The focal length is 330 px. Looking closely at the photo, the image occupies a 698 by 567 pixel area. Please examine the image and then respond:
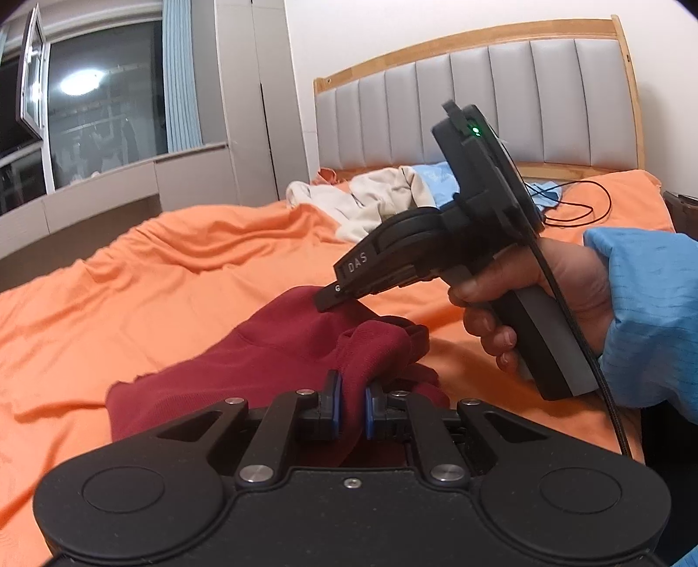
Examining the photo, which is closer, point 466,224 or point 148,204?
point 466,224

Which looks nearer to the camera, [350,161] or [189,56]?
[350,161]

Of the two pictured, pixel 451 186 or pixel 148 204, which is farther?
pixel 148 204

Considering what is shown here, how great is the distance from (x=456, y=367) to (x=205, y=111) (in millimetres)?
2295

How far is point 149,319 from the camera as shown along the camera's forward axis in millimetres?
509

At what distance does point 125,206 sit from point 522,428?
6.510 ft

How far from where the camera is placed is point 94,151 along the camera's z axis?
5.575 ft

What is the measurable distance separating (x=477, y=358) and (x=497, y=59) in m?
1.100

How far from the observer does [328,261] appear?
0.587 m

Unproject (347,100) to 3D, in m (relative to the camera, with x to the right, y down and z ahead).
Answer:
(-0.033, -0.942, 1.322)

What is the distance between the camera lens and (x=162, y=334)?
1.496 ft

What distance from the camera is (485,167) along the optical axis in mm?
141

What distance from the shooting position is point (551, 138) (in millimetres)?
814

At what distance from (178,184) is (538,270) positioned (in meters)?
1.878

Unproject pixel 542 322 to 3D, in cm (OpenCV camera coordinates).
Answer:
(11.2, 1.3, 17.1)

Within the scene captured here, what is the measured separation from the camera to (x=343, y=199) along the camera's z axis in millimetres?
951

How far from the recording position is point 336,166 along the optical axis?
4.977 feet

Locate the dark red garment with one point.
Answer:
(280, 349)
